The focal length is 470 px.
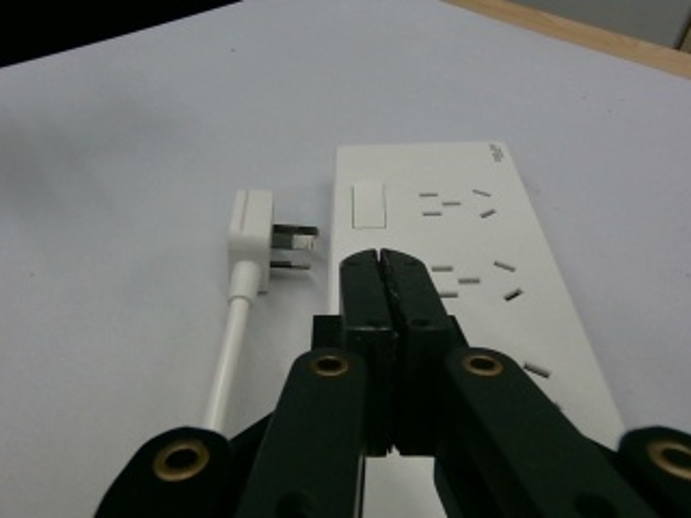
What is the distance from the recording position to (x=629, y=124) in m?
0.282

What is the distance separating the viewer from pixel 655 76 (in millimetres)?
320

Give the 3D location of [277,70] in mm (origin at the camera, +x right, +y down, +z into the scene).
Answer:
(-52, -143, 353)

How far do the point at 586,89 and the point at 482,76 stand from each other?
0.068m

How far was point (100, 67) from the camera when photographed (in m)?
0.369

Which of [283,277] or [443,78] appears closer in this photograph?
[283,277]

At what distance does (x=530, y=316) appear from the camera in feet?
0.519

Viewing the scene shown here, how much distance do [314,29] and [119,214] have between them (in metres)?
0.259

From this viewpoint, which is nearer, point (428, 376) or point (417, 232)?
point (428, 376)

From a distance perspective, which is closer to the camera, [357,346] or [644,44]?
[357,346]

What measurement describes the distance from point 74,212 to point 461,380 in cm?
24.3

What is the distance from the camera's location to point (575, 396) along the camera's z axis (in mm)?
138

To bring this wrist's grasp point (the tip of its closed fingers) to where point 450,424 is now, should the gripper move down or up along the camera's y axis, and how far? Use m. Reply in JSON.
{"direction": "down", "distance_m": 0.017}

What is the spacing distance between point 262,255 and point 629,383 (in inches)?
5.57

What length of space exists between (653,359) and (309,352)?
0.155 meters

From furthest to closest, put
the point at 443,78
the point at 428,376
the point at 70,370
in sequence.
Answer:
the point at 443,78 > the point at 70,370 > the point at 428,376

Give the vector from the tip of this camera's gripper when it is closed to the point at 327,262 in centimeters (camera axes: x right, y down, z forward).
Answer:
(-1.5, -0.7, 10.1)

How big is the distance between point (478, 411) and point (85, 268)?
0.208 metres

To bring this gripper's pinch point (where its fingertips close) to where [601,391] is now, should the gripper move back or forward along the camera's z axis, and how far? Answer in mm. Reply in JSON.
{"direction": "forward", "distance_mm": 26}

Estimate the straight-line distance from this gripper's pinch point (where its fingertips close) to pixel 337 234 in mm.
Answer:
81

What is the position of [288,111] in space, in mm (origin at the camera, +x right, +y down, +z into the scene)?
(-38, -98, 309)

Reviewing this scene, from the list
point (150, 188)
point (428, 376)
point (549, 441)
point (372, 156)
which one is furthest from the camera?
point (150, 188)

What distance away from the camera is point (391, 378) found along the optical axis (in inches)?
3.11

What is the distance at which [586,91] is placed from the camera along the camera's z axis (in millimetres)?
311

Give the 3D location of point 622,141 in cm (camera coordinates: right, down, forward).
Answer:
(15.8, -6.7, 26.9)

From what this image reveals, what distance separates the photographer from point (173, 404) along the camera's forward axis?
167 millimetres

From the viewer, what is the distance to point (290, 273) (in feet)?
0.688
